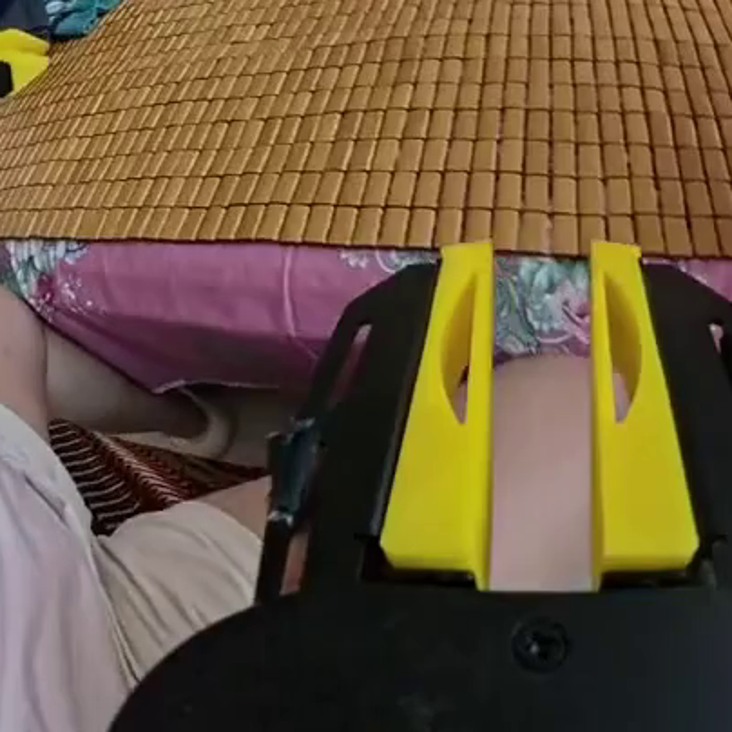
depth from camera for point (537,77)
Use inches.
19.9 inches
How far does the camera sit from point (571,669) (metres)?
0.047 metres
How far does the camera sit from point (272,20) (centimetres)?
69.6 centimetres
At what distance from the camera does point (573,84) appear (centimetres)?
48.7 centimetres
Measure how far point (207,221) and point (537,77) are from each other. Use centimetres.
42.2 centimetres
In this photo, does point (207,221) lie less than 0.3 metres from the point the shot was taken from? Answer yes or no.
No
